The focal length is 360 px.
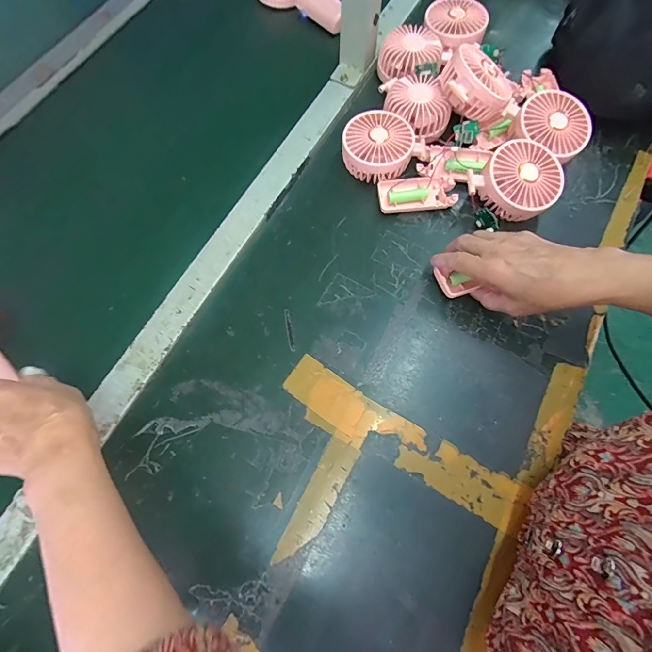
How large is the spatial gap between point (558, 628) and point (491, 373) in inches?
8.64

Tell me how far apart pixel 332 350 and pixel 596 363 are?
1.152 m

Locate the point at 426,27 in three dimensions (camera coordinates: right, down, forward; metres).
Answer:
(0.146, -0.434, 0.528)

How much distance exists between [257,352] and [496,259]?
26.1 cm

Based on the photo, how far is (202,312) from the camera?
419 millimetres

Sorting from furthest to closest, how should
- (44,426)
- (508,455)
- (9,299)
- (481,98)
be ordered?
(9,299) > (481,98) > (508,455) > (44,426)

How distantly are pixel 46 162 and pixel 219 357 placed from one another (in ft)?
1.382

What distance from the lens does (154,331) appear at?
0.408 metres

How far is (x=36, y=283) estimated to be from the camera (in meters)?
0.529

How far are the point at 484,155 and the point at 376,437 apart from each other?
0.388 m

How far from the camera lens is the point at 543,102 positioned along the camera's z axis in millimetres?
453

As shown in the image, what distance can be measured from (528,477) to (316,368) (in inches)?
9.24

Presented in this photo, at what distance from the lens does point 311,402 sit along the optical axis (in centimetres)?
38.4

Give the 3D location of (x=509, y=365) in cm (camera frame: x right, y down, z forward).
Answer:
(19.8, 4.2, 39.1)

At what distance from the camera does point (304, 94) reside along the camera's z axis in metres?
0.534

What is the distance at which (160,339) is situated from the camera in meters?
0.406

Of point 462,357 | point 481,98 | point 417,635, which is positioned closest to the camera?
point 417,635

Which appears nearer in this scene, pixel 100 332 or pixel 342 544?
pixel 342 544

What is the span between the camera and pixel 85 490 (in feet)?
0.808

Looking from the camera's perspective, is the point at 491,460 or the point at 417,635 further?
the point at 491,460

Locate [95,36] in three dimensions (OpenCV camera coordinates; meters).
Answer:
(-0.363, -0.457, 0.573)

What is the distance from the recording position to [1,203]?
1.723ft

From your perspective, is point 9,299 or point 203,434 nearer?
point 203,434
